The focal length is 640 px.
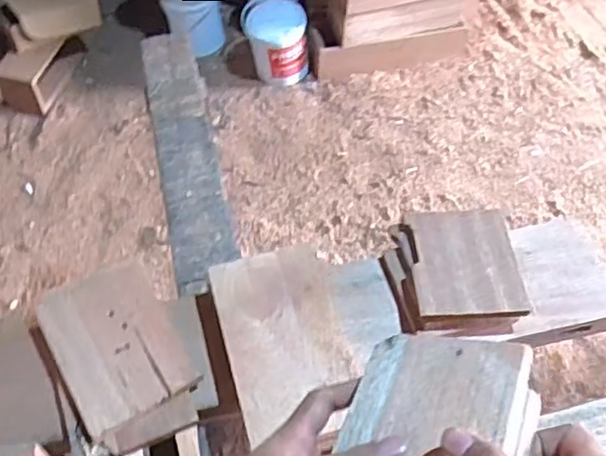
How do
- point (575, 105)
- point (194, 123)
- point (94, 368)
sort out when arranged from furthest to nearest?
point (575, 105) > point (194, 123) > point (94, 368)

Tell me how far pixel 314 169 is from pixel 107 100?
2.223 feet

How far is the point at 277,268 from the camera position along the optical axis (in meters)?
0.65

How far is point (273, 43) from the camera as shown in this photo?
1.80 metres

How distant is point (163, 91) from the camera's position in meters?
0.90

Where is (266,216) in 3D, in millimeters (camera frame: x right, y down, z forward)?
(-98, -32, 1708)

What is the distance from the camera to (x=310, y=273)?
63.9 cm

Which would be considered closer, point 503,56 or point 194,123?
point 194,123

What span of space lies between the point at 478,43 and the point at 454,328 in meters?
1.63

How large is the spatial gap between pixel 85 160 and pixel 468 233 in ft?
4.64

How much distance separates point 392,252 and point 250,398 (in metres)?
0.22

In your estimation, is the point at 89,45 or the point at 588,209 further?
the point at 89,45

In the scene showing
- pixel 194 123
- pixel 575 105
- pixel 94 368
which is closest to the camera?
pixel 94 368

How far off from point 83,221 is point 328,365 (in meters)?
1.28

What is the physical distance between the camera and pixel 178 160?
842 millimetres

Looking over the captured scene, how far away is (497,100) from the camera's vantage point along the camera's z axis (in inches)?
75.86

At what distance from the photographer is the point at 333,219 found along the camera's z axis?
1.70 meters

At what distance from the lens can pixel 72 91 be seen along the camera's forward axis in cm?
193.5

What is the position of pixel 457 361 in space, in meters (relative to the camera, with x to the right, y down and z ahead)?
(0.102, 0.088, 0.419)

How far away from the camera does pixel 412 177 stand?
1771 mm

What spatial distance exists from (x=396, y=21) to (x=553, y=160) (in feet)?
1.97

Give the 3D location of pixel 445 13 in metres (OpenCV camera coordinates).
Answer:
(0.423, -0.637, 1.894)

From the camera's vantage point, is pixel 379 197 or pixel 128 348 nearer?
pixel 128 348
